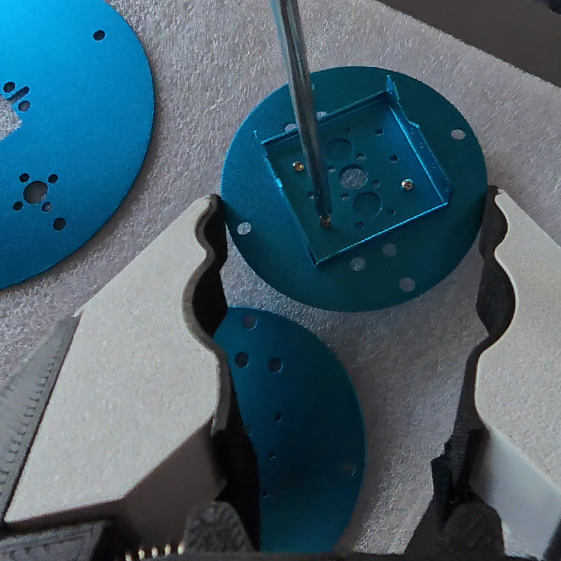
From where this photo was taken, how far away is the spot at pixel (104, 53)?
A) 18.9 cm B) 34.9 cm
A
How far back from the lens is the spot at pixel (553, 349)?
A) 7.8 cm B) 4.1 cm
A
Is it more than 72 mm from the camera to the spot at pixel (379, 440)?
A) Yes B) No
A
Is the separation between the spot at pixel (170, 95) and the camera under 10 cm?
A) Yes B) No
B
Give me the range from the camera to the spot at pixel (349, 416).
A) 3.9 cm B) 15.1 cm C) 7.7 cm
B
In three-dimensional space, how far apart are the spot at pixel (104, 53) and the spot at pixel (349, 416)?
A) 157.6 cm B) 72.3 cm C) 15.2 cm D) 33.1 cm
C
